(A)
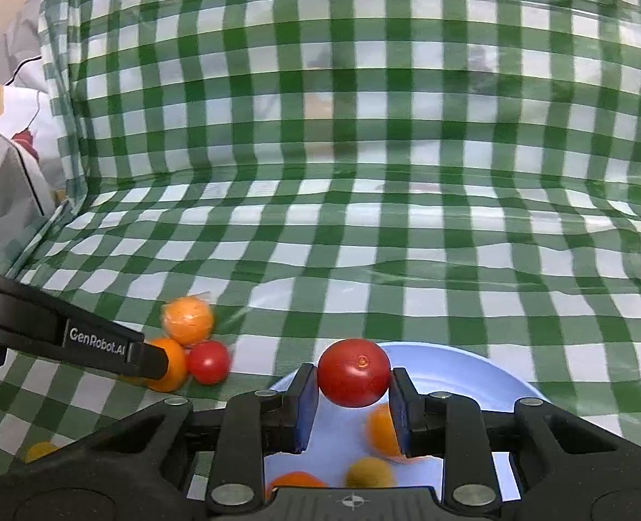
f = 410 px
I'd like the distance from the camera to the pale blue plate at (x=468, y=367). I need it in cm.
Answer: 23.6 cm
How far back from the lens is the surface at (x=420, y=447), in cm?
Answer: 9.0 cm
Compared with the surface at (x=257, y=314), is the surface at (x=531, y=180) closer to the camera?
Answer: nope
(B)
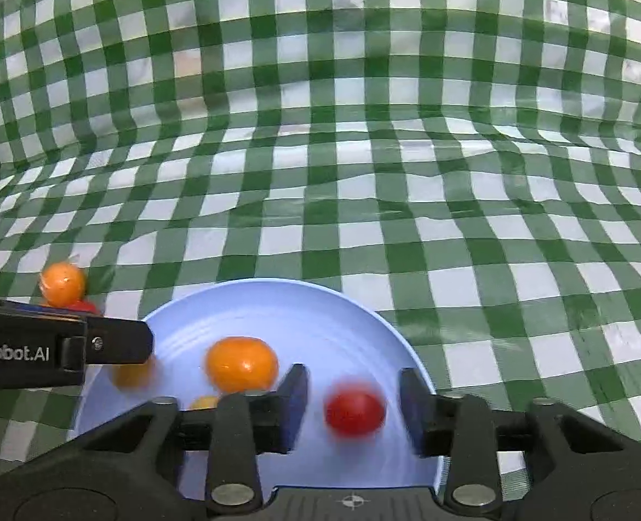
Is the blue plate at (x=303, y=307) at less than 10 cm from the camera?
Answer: nope
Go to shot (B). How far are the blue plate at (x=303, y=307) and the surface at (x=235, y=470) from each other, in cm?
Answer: 18.8 cm
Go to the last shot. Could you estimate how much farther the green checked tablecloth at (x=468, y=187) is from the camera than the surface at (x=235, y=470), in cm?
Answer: 28.5 cm
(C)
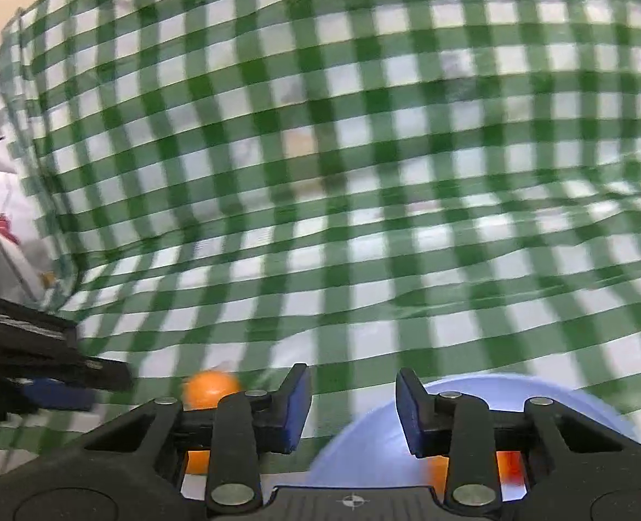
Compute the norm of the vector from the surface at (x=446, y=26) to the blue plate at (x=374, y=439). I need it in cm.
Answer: 39.7 cm
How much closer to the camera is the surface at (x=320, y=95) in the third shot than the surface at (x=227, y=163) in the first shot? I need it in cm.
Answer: 7.6 cm
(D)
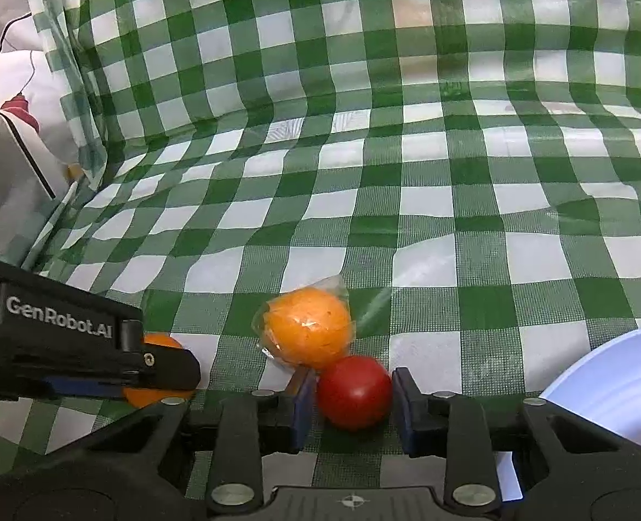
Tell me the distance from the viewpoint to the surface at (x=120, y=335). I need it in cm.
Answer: 10.8 cm
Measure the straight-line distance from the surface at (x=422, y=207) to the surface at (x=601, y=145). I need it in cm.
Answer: 15.2 cm
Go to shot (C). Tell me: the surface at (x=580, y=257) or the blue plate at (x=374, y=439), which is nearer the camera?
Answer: the blue plate at (x=374, y=439)
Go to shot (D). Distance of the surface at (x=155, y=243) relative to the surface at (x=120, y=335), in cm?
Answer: 18.4 cm
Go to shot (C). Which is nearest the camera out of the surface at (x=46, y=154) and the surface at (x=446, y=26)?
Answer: the surface at (x=446, y=26)
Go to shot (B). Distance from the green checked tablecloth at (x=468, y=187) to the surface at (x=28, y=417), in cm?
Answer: 40.4 cm
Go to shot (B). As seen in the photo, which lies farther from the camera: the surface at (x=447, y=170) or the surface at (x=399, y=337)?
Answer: the surface at (x=447, y=170)
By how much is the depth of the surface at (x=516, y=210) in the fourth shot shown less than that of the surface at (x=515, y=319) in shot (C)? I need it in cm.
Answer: 5.5 cm
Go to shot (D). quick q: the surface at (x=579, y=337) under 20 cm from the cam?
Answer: yep
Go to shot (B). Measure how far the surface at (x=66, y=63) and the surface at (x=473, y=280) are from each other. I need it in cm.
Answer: 51.5 cm
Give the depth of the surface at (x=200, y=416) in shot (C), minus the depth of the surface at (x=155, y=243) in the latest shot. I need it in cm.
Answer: -18.8 cm
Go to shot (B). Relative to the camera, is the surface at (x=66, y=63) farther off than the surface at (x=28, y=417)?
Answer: yep
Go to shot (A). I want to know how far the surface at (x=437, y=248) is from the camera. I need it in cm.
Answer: 36.0 cm
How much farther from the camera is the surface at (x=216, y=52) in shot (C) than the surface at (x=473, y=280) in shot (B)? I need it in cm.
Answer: 11.7 cm
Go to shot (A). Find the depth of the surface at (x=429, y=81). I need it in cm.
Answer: 40.8 cm
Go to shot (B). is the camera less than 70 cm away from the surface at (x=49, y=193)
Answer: yep
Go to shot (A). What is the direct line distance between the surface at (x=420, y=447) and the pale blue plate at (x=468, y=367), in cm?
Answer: 16.1 cm
